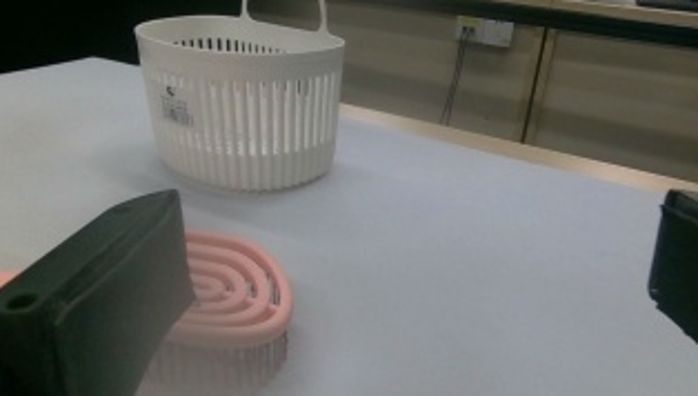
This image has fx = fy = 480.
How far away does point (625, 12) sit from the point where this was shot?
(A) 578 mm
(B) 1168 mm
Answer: (B) 1168 mm
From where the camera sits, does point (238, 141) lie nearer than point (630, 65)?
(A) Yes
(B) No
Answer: (A) Yes
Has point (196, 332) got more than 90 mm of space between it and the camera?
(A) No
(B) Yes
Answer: (B) Yes
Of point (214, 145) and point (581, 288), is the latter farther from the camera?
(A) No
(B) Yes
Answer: (A) No
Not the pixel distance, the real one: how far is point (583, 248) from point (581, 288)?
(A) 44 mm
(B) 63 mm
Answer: (A) 44 mm
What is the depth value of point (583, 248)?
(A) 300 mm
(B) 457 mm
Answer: (A) 300 mm
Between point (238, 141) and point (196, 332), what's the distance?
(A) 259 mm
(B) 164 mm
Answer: (B) 164 mm
